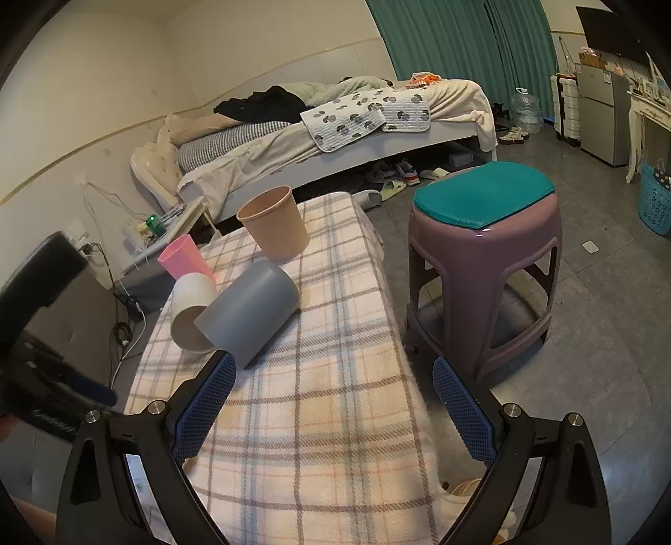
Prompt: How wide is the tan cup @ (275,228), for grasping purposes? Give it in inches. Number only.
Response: 3.0

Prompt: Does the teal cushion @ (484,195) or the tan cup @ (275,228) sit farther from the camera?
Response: teal cushion

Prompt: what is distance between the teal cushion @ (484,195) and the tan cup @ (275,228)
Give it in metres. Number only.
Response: 0.373

